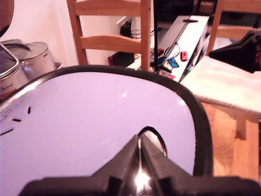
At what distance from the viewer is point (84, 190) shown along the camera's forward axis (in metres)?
0.054

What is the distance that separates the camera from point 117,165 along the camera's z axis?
0.088 metres

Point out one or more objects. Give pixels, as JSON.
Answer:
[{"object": "metal button", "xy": [157, 140]}]

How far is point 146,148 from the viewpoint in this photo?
0.107m

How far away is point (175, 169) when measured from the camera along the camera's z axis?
0.274ft

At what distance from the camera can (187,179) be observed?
56 millimetres

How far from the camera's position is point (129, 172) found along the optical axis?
8.6 centimetres

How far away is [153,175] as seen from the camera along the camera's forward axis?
0.084 meters

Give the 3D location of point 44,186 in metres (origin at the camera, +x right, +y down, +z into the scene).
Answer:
(-0.026, 0.027, 0.055)

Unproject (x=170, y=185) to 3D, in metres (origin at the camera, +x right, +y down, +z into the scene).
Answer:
(0.012, 0.027, 0.057)

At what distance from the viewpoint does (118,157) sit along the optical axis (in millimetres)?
97
